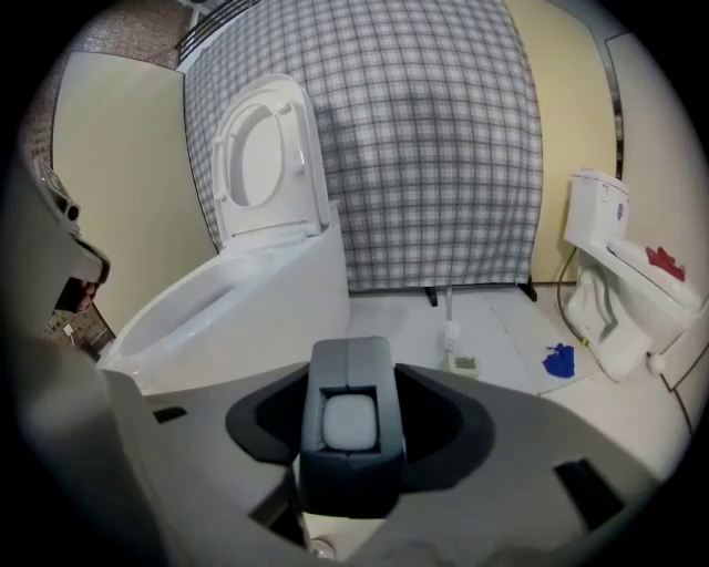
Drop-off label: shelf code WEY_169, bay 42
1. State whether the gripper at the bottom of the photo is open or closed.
The gripper appears to be closed.
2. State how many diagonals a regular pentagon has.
A regular pentagon has five diagonals.
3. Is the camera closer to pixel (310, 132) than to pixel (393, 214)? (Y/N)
Y
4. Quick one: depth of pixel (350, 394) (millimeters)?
79 mm
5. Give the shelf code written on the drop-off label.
WEY_169
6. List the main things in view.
Two white toilets, a hanging fabric sheet, pale yellow panels, a red item, a blue item, a white power strip or cable on the floor, and part of a gripper are in view.
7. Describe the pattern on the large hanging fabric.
Grey and white plaid
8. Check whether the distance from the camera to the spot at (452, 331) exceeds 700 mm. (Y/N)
N
